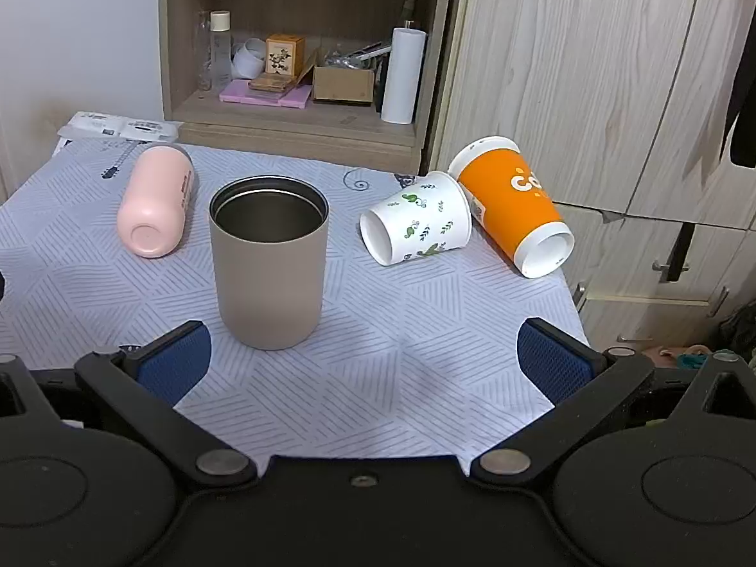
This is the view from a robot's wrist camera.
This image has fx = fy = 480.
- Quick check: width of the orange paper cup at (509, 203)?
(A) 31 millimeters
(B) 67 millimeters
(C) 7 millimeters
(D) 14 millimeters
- (B)
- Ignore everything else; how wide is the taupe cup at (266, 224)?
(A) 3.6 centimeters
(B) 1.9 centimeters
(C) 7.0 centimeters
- (C)
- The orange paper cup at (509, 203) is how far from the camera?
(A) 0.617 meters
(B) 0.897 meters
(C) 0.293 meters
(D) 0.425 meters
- (D)
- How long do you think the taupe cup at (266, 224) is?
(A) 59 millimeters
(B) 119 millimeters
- (B)
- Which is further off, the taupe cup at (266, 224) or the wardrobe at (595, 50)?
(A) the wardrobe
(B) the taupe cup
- (A)
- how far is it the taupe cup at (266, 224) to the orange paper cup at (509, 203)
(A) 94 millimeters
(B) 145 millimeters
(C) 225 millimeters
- (C)
